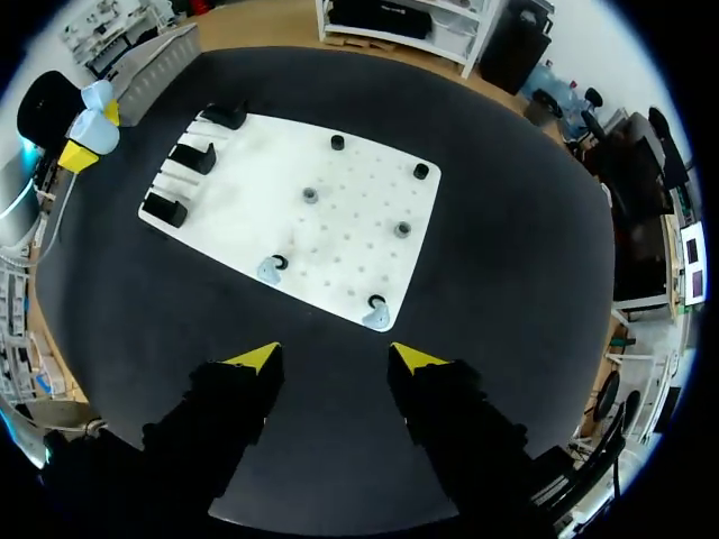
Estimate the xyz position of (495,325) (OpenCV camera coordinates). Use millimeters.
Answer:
(139, 58, 182)

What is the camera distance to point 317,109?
22.3 centimetres

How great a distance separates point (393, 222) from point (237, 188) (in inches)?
5.72

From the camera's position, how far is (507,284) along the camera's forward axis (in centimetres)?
18.8

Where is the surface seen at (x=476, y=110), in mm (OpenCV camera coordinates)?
(173, -198, 228)

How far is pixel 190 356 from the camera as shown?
17.7 cm

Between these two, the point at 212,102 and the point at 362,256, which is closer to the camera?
the point at 362,256

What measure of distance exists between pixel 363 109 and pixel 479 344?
0.869ft

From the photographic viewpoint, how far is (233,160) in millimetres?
205

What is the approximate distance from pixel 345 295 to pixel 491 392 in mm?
171

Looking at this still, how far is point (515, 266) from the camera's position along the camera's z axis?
19.1 cm

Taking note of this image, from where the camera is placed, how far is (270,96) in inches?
9.02

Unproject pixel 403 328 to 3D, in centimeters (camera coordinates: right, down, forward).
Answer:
(4.8, 5.3, 18.3)

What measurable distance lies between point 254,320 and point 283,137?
176 millimetres

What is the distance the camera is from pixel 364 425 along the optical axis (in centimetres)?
16.8

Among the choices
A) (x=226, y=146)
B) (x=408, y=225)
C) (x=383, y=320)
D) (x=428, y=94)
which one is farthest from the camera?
(x=428, y=94)

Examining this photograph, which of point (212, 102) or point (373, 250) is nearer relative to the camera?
point (373, 250)

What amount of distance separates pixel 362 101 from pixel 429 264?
194 mm

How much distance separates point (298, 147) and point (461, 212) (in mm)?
166

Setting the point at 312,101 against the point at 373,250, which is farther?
the point at 312,101

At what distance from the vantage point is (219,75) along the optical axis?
0.245 metres

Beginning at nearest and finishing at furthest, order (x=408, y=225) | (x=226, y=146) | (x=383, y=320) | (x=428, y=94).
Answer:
(x=383, y=320), (x=408, y=225), (x=226, y=146), (x=428, y=94)

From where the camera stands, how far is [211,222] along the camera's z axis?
0.635ft
